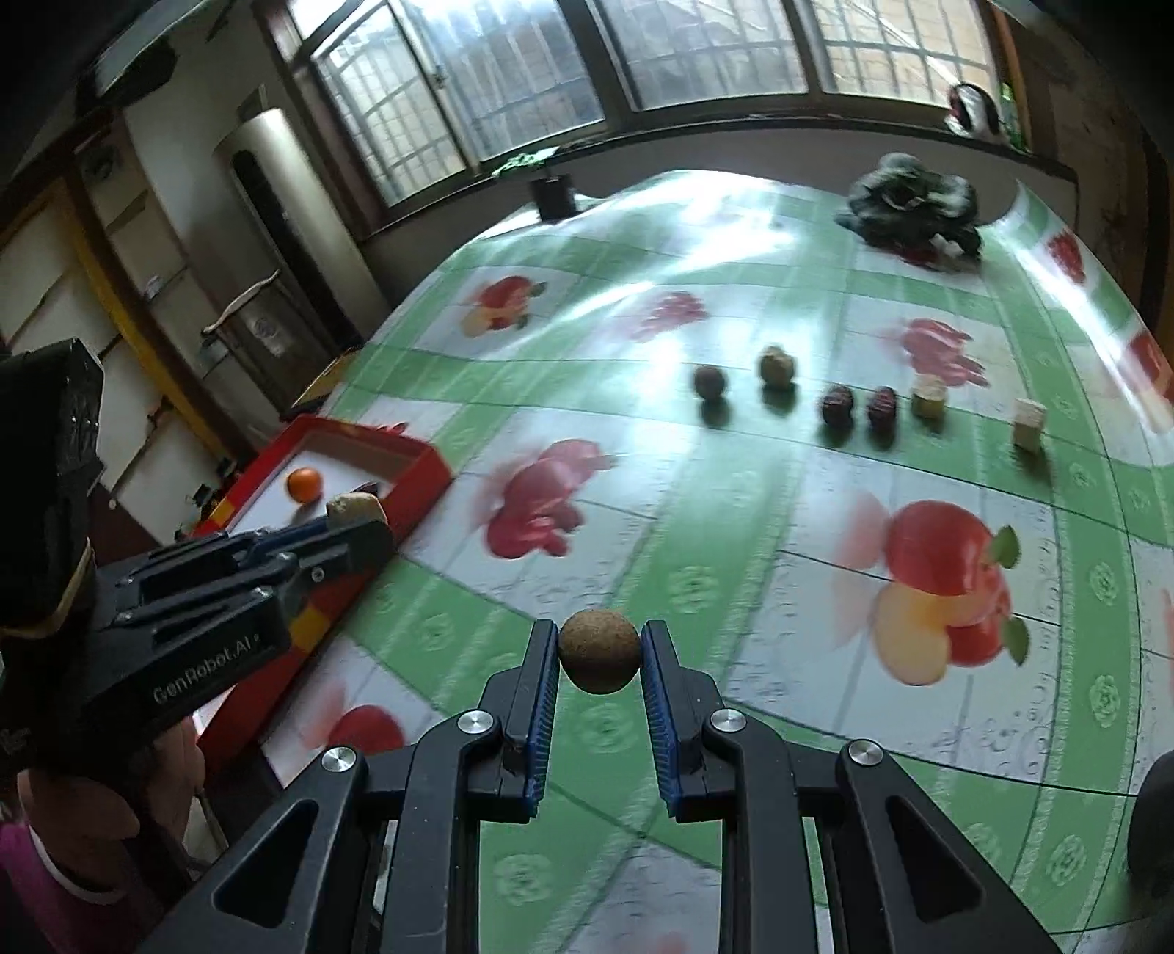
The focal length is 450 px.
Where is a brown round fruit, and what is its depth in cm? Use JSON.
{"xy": [596, 641], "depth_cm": 11.1}
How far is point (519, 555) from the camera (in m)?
0.230
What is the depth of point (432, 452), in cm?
27.1
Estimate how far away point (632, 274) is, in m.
0.410
